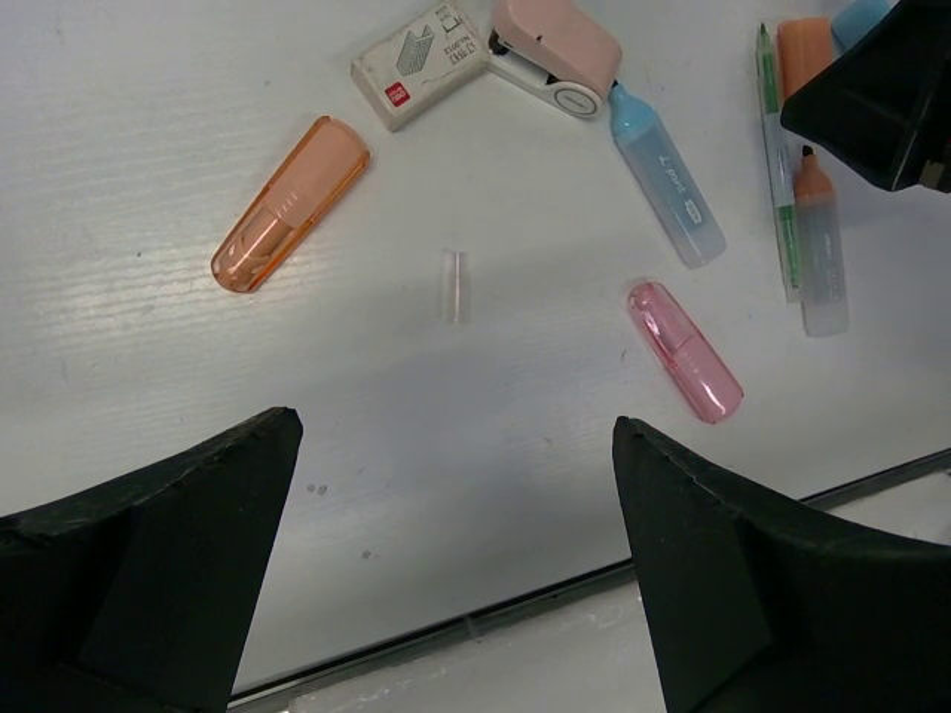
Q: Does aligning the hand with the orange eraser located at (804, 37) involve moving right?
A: yes
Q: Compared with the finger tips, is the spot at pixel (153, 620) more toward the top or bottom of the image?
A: bottom
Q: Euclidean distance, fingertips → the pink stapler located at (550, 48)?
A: 17.5 cm
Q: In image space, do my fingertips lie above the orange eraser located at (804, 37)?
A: no
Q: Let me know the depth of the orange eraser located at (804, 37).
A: 29.1 cm
